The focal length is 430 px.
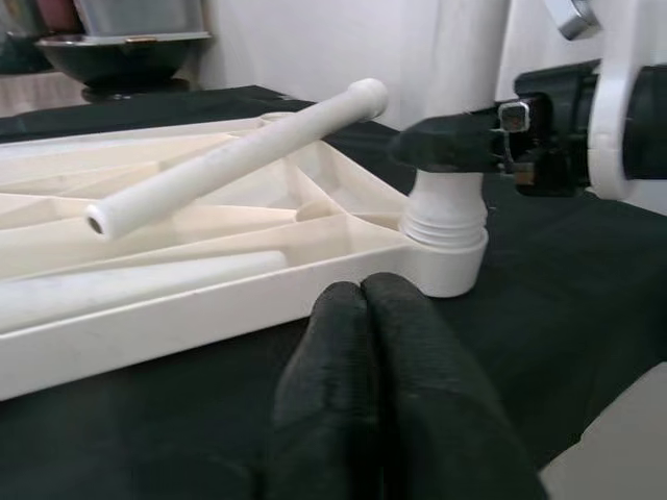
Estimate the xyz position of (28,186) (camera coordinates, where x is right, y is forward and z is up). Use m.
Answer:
(-0.224, 0.304, 0.047)

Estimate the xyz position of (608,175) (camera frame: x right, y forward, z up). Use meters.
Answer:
(0.102, 0.158, 0.029)

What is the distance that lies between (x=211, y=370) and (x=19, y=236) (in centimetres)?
13.3

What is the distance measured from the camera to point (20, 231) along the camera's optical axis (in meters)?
0.23

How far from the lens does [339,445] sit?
0.06 m

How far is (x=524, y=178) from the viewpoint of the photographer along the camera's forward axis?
188mm

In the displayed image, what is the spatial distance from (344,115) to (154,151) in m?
0.16

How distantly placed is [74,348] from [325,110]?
9.14 inches

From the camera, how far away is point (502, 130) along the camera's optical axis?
7.08 inches

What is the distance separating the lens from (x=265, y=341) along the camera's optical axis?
22.1 cm

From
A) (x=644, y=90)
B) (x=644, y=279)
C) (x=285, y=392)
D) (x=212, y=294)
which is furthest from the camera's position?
(x=644, y=279)

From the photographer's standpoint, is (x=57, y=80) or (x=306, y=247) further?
(x=57, y=80)

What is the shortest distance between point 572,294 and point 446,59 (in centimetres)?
17.0

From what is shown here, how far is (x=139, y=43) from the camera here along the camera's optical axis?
833 mm

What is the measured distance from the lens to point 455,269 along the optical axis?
24.1 cm

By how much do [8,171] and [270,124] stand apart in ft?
0.68

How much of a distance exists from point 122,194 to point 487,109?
0.611ft

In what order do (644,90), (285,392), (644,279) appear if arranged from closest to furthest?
(285,392) → (644,90) → (644,279)

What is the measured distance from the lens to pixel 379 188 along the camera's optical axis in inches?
11.44

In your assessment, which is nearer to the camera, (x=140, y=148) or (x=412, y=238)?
(x=412, y=238)

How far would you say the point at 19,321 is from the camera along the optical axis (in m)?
0.19

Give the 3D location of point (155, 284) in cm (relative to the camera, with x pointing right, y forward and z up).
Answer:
(-8.9, 20.6, -1.6)

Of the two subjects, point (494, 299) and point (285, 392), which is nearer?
point (285, 392)
